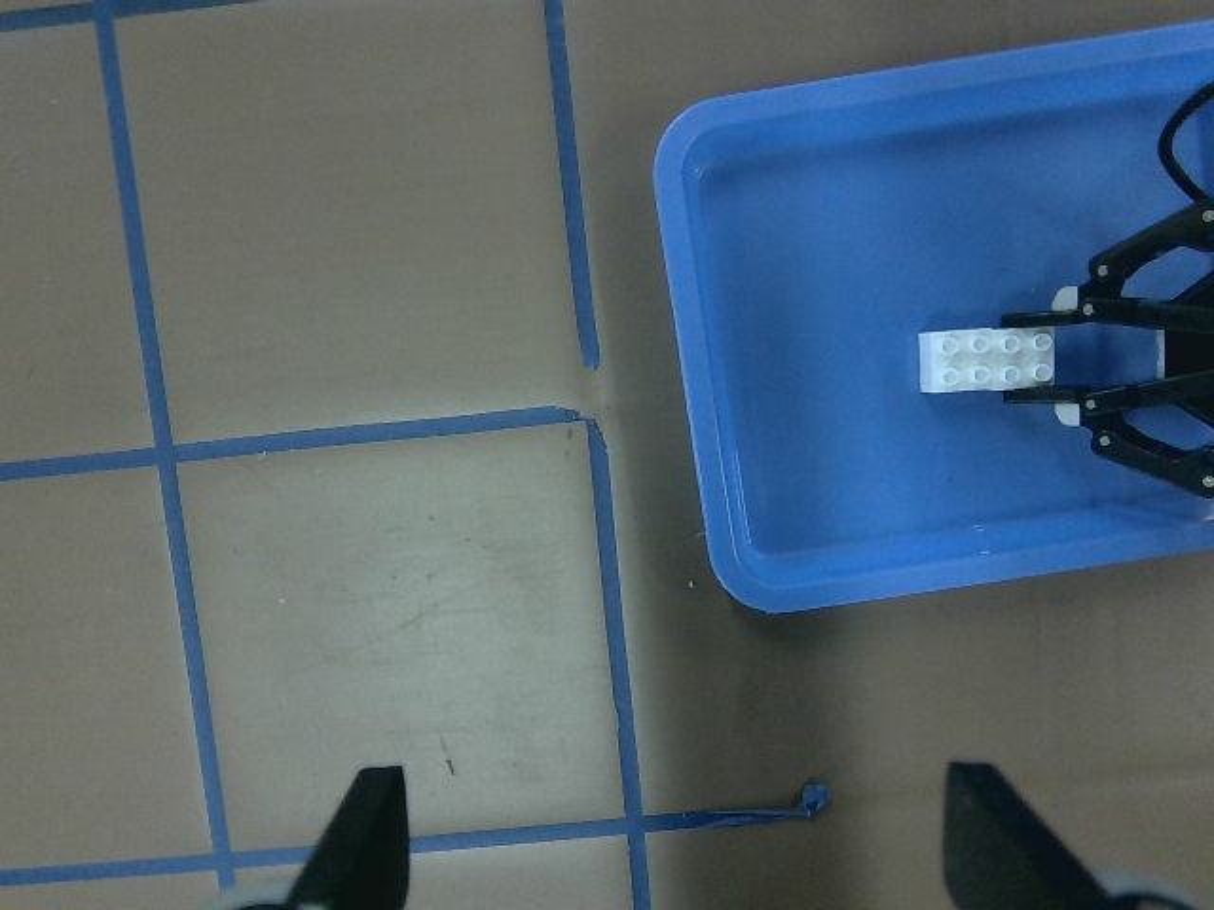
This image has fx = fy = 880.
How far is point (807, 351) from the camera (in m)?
0.48
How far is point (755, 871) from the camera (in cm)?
51.0
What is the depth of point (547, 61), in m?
0.47
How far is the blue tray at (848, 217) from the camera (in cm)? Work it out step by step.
True size ≈ 26.4 cm
Opposite edges: (928, 65), (1004, 579)
Size in pixels = √((1004 − 928)² + (579 − 65)²) = 520 px
Distance from the camera = focal length × true size ÷ size in pixels = 880 × 26.4 ÷ 520 = 44.7 cm
